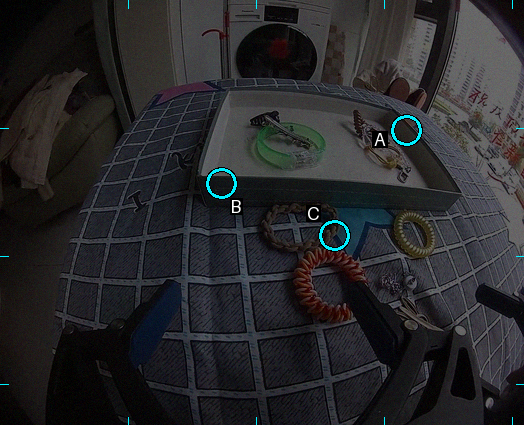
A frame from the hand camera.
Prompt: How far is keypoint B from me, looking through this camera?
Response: About 14.3 centimeters from the camera.

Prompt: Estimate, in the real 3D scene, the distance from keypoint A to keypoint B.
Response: I get 30.8 centimeters.

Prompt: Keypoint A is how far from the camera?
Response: I'd say 24.3 centimeters.

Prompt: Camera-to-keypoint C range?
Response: Depth: 15.0 centimeters.

